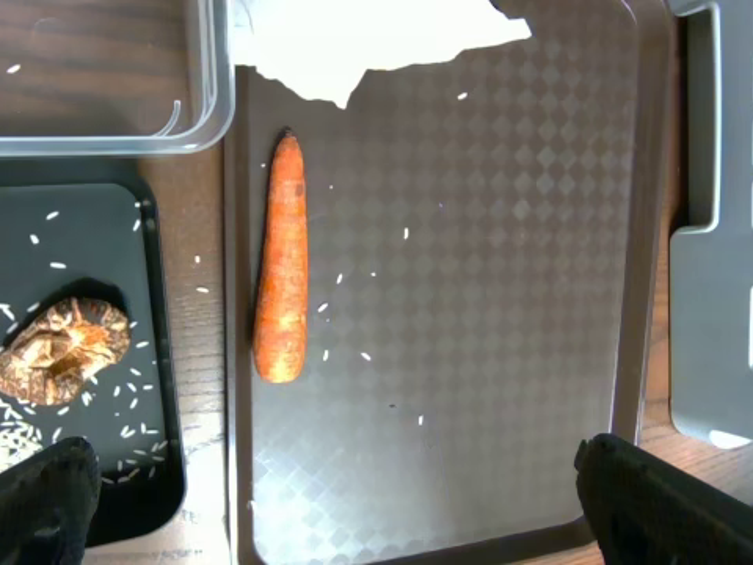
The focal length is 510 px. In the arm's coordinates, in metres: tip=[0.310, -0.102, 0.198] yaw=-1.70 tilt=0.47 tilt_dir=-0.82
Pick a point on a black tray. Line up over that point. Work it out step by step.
Black tray: pixel (96, 190)
Going straight down, the gripper lands at: (228, 309)
Error right in the image ≈ -0.066 m
Error up in the image ≈ 0.064 m
Image right, in the arm's axes = (cos(yaw), sin(yaw)) = (cos(-1.70), sin(-1.70)) = (-0.129, -0.992)
Image up, in the arm's axes = (-sin(yaw), cos(yaw)) = (0.992, -0.129)
Move = error right × image right + error up × image up = -0.066 × (-0.129, -0.992) + 0.064 × (0.992, -0.129) = (0.072, 0.057) m
New position = tip + move = (0.310, -0.102) + (0.072, 0.057) = (0.382, -0.045) m
Distance to move = √(0.072² + 0.057²) = 0.092 m
Lined up before the move (within 0.02 m)? 0.092 ≥ 0.02, so no
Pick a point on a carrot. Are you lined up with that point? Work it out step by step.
Carrot: pixel (281, 308)
Going straight down, the gripper lands at: (228, 309)
Error right in the image ≈ 0.026 m
Error up in the image ≈ 0.002 m
Image right, in the arm's axes = (cos(yaw), sin(yaw)) = (cos(-1.70), sin(-1.70)) = (-0.129, -0.992)
Image up, in the arm's axes = (-sin(yaw), cos(yaw)) = (0.992, -0.129)
Move = error right × image right + error up × image up = 0.026 × (-0.129, -0.992) + 0.002 × (0.992, -0.129) = (-0.001, -0.026) m
New position = tip + move = (0.310, -0.102) + (-0.001, -0.026) = (0.309, -0.128) m
Distance to move = √((-0.001)² + (-0.026)²) = 0.026 m
Lined up (within 0.02 m)? 0.026 ≥ 0.02, so no
